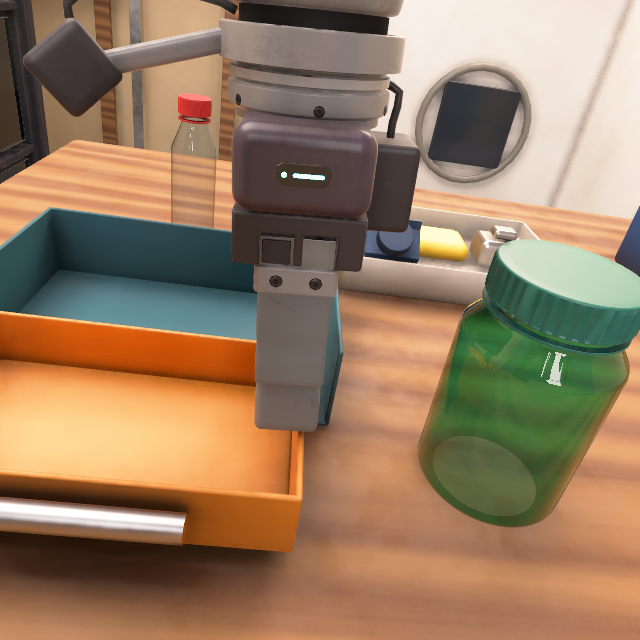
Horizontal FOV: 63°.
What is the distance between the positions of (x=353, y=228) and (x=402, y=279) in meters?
0.28

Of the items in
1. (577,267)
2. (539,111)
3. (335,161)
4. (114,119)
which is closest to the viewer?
(335,161)

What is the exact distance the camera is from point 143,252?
1.364 ft

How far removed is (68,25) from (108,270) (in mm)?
271

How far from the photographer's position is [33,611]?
0.20 m

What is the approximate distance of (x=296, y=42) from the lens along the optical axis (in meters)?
0.17

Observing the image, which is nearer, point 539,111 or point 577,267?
point 577,267

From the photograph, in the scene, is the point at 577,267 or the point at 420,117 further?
the point at 420,117

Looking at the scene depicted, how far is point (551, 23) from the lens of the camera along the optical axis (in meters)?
1.78

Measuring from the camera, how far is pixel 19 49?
1591 millimetres

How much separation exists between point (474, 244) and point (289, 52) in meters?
0.42

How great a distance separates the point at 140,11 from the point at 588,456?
8.926ft

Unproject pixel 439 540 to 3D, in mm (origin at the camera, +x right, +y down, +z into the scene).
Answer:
(59, 109, 260)

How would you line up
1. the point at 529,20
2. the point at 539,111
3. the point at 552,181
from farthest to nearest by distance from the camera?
the point at 552,181 → the point at 539,111 → the point at 529,20

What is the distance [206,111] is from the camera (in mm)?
446

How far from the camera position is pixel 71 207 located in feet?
1.76

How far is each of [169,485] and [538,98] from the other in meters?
2.08

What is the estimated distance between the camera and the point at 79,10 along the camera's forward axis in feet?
8.14

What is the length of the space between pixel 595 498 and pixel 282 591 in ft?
0.62

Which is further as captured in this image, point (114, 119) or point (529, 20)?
point (114, 119)

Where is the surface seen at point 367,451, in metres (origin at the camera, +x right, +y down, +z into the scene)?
(0.028, 0.076, 0.304)

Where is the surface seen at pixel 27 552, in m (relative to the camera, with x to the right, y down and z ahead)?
(-0.125, 0.099, 0.224)

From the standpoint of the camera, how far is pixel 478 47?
5.944ft
